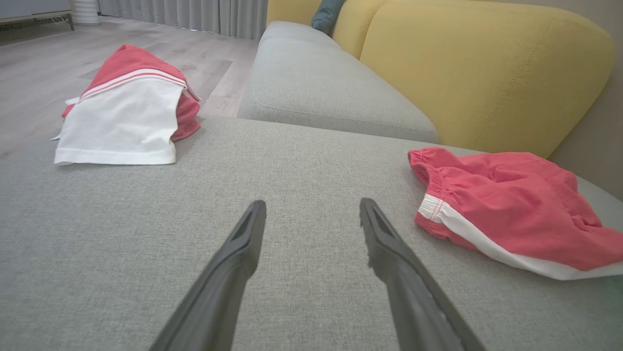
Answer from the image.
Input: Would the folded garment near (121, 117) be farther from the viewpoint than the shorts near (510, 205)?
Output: Yep.
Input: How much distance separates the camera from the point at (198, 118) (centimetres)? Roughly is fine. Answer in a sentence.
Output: From where the picture was taken, the point at (198, 118) is about 37 cm away.
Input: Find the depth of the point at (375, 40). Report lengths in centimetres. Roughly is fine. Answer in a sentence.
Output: The point at (375, 40) appears at a camera distance of 128 cm.
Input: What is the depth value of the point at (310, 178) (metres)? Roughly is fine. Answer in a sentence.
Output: The point at (310, 178) appears at a camera distance of 0.28 m.
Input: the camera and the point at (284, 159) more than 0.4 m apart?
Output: Nope.
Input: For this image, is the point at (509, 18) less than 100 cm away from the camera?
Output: Yep.
